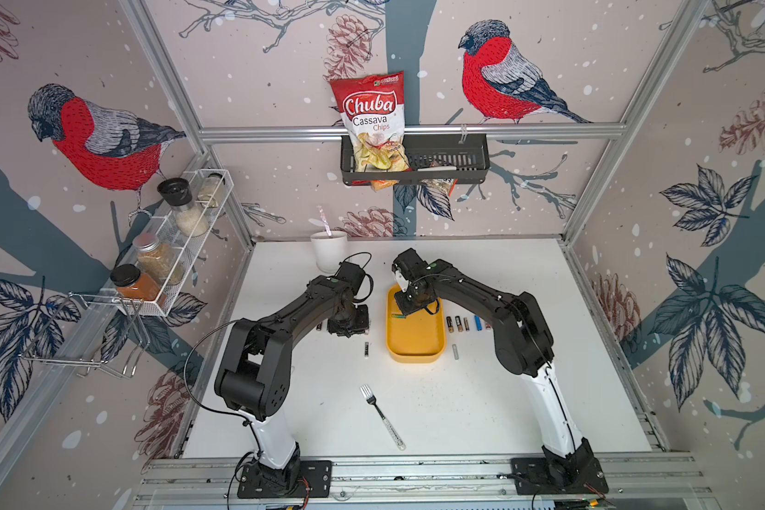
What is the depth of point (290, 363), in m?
0.510
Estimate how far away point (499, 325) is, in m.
0.580
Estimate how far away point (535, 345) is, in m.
0.604
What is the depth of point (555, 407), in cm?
62.6
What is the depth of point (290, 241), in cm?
124.8
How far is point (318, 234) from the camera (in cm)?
111.1
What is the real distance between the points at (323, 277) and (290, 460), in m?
0.365
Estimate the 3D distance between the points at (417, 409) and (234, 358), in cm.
51.6
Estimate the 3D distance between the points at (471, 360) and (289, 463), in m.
0.520
